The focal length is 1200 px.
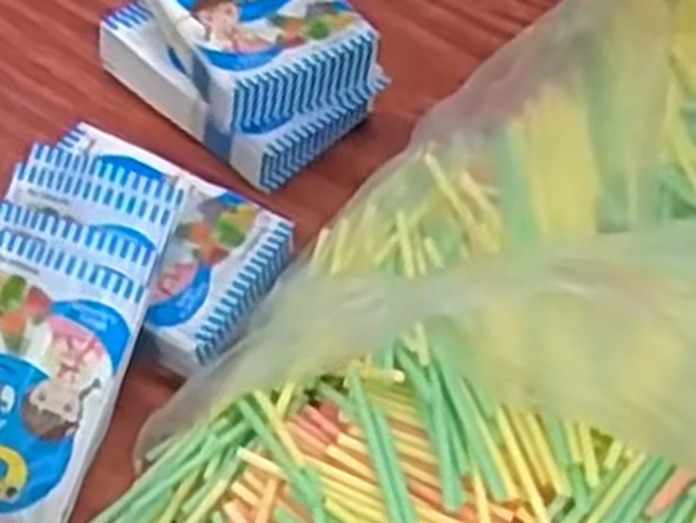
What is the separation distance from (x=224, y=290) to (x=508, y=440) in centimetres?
12.3

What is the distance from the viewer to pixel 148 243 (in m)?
0.427

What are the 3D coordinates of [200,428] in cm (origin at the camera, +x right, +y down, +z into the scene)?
(-5.1, 5.8, 41.4)

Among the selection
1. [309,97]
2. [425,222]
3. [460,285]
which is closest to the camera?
[460,285]

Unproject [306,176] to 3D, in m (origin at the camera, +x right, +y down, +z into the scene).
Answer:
(-0.018, -0.036, 0.517)

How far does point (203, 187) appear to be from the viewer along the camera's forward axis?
1.562ft

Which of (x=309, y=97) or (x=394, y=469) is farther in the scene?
(x=309, y=97)

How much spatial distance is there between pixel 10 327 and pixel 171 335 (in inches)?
2.36

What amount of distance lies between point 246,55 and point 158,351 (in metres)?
0.134

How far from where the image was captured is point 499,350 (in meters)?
0.402

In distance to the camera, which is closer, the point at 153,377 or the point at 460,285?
the point at 460,285

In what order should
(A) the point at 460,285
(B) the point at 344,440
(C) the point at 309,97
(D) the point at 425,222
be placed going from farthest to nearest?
(C) the point at 309,97 > (D) the point at 425,222 > (B) the point at 344,440 > (A) the point at 460,285

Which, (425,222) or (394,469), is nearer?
(394,469)

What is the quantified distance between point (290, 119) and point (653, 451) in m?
0.202

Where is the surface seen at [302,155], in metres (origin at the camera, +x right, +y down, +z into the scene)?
(-0.019, -0.045, 0.510)

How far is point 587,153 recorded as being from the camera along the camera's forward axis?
0.430 m

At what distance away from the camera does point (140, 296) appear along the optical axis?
41.7 centimetres

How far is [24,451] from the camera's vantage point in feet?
1.329

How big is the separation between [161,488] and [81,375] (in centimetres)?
4.8

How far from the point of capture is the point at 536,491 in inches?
15.08

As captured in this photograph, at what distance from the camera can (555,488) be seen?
38.3 cm

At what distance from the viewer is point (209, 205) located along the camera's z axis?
469 millimetres

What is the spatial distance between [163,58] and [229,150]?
54 millimetres
